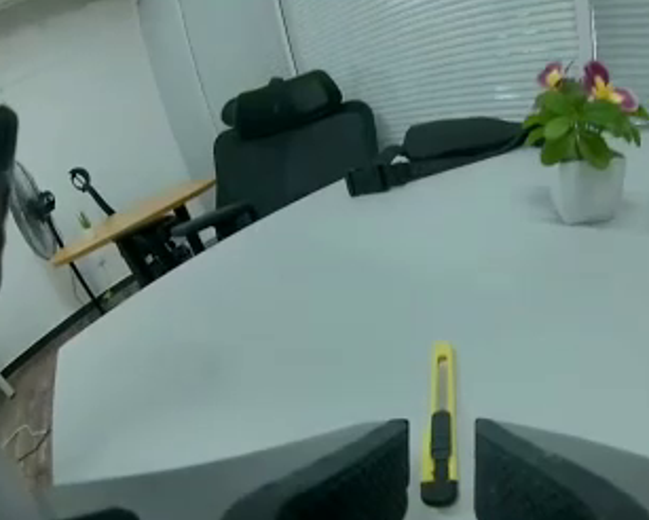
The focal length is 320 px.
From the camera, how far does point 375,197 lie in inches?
19.81

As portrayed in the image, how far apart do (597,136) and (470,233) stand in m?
0.151

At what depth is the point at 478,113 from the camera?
2.469 ft

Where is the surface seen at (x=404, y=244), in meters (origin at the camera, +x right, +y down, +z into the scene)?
(0.081, -0.017, 0.324)

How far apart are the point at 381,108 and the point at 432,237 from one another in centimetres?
85.2

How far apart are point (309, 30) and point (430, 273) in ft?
3.987

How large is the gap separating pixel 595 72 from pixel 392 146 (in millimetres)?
397

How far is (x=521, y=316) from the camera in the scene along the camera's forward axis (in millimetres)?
176

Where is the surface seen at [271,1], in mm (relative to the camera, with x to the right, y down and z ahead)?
(-288, -1039, 1165)

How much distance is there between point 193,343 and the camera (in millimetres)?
304

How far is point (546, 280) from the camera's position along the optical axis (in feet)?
0.634

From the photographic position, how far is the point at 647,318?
0.123 metres

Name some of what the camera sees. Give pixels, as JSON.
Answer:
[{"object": "utility knife", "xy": [440, 415]}]

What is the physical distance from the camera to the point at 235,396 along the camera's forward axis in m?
0.219

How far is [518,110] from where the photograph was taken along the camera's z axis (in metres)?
0.658

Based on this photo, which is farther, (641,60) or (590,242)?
(641,60)

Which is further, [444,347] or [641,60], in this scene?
[641,60]

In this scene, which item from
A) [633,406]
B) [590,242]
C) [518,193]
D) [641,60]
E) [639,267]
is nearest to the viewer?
[633,406]
